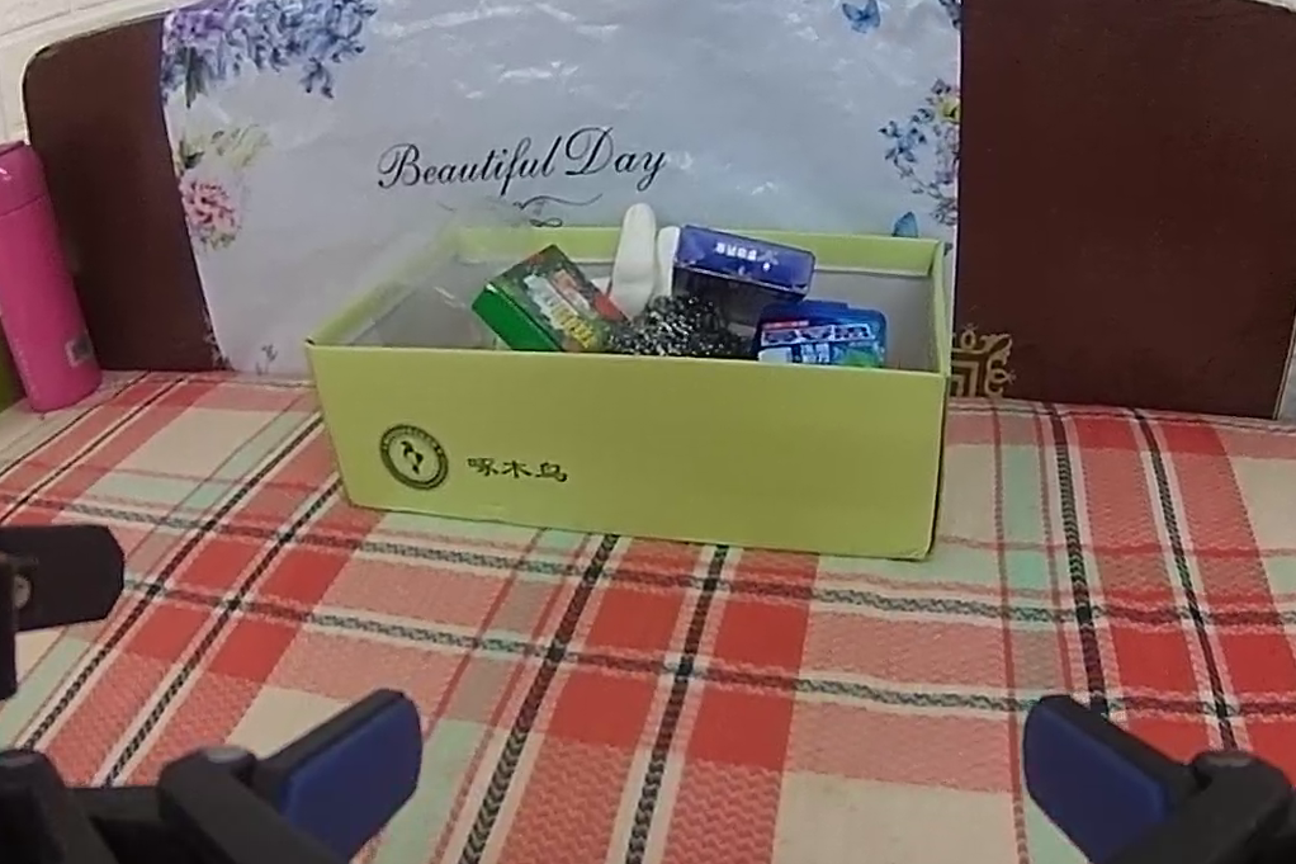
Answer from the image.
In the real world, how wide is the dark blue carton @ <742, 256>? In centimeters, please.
I'd say 5.4 centimeters.
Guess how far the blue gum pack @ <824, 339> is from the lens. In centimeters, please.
Roughly 37.9 centimeters.
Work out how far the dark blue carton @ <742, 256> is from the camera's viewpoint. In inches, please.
Approximately 14.7 inches.
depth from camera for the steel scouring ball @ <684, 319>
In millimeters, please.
Somewhere near 406 millimeters.
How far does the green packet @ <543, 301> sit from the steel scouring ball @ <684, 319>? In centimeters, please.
It comes to 6.8 centimeters.
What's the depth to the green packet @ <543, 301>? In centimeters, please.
Depth: 42.3 centimeters.
